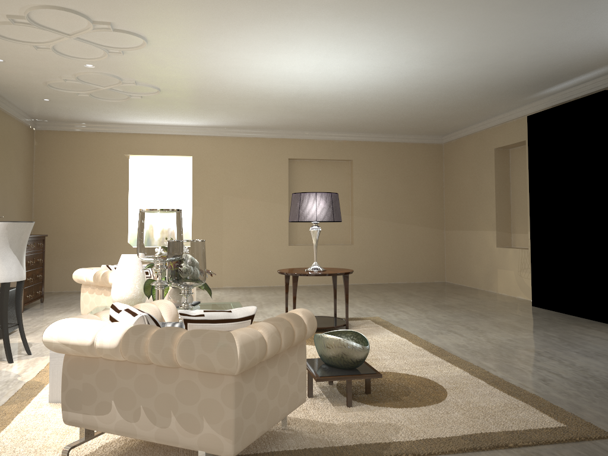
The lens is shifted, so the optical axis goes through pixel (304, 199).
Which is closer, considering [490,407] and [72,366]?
[72,366]

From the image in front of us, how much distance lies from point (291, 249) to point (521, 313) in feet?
11.8

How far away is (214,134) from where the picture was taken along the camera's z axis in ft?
25.7

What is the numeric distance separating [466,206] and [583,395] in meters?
5.24

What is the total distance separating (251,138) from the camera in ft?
26.1

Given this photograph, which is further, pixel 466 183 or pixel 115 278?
pixel 466 183

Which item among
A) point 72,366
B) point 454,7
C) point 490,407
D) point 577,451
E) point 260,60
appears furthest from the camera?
point 260,60

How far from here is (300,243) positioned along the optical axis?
819 cm

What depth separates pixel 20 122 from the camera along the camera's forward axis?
6.78 metres

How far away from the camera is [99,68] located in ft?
16.1

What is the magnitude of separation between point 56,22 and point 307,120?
12.9 ft

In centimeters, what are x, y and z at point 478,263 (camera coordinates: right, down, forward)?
(249, 90, 749)

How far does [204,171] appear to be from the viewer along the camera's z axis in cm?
780

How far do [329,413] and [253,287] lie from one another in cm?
544

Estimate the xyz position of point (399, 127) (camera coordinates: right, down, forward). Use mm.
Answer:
(1424, -1074, 7855)

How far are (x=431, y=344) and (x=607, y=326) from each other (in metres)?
1.91

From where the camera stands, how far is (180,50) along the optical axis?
4410 millimetres

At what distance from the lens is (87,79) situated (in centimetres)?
526

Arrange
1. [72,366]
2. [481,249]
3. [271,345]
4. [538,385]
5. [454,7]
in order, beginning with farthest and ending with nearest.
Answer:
1. [481,249]
2. [454,7]
3. [538,385]
4. [72,366]
5. [271,345]

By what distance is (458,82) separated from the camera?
5.38 metres

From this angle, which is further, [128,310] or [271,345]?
[128,310]

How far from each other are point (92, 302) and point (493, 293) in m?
5.09

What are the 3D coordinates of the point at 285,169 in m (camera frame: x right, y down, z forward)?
(-0.29, -0.46, 8.05)
